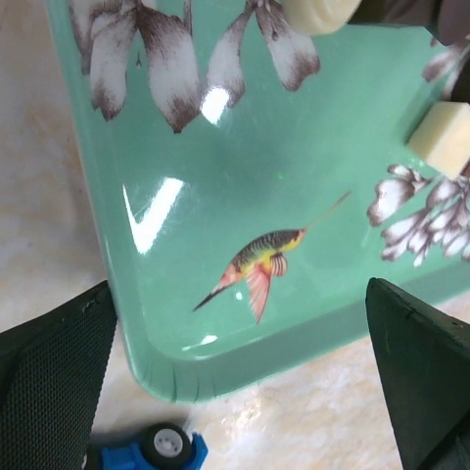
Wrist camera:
**Using the usual image convention with the origin at the top-left corner, which has a greater row index: the cream cube at (448, 137) or the blue toy car?
A: the blue toy car
B: the cream cube**
A

**If one arm comes in from the left edge of the photo and another from the right, which arm is nearer to the blue toy car, right or left?
A: right
B: left**
B

**Suppose the picture is reflected across a vertical line. Would the blue toy car then sit to the left or right of the cream cube at (448, 137)?
A: right
B: left**
A

